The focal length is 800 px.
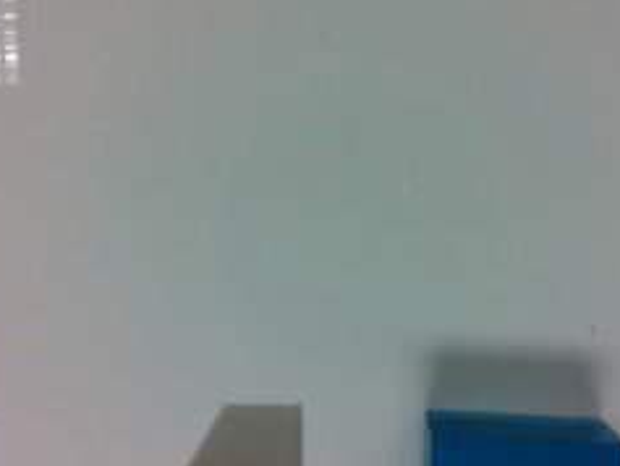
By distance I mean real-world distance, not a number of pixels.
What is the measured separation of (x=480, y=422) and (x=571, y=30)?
0.152 metres

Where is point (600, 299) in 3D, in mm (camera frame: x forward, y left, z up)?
(307, -112, -26)

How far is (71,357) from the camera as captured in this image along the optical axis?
318 millimetres

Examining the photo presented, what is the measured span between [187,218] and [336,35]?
0.297ft

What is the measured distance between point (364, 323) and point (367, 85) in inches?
3.62

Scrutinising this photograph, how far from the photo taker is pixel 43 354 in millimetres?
318

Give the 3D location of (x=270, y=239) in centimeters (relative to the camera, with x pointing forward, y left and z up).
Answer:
(31.1, 1.5, -0.3)

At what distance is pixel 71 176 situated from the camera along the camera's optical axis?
1.027 feet

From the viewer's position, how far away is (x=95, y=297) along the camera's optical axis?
1.036 ft

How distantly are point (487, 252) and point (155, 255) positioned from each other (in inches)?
5.06

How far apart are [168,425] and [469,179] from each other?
0.495 ft

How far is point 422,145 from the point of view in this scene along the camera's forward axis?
0.306 metres

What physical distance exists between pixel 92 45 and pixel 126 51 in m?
0.013

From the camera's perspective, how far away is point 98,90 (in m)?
0.310

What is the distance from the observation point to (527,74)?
0.302 metres

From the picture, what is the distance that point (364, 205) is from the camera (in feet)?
1.012

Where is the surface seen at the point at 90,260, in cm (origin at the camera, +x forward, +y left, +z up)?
(31.5, 8.5, -1.1)

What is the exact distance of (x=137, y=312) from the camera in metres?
0.316
